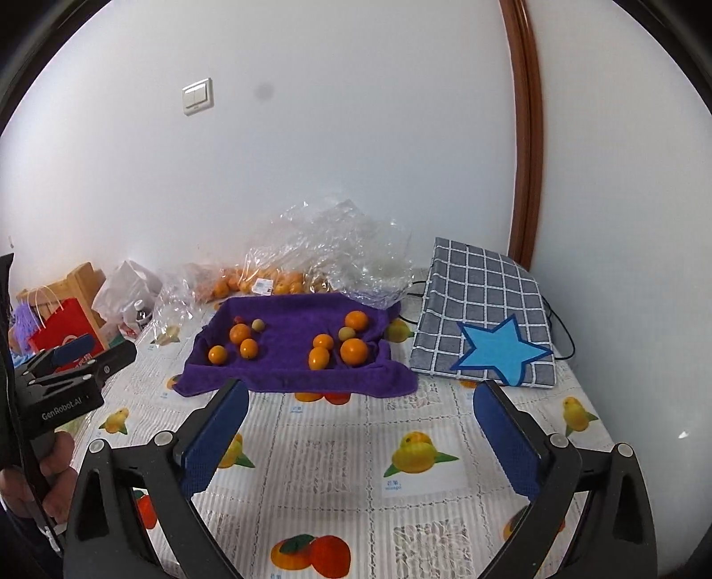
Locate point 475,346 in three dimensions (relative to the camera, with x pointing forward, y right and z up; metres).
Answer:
(0.409, 0.182, -0.069)

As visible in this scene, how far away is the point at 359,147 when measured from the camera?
0.56m

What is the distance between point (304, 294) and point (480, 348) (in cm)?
34.5

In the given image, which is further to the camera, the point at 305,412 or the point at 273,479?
the point at 305,412

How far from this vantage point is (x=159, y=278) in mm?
724

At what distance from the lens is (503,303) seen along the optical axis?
0.47m

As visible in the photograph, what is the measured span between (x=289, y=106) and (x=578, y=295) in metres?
0.75

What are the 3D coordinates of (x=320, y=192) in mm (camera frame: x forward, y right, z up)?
(612, -97, 264)

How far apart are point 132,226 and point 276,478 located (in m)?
0.86

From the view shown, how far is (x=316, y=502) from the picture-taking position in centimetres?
24.1

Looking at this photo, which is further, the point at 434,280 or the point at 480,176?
the point at 480,176

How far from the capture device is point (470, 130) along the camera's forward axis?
1.705 ft

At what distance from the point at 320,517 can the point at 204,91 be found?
852 mm

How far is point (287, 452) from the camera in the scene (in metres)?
0.30

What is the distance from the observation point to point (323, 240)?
0.60 m

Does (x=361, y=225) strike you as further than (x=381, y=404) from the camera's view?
Yes

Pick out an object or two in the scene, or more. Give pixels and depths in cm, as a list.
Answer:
- blue star (501,350): 38.9 cm
- purple towel (285,374): 37.1 cm

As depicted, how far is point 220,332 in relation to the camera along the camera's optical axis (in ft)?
1.59
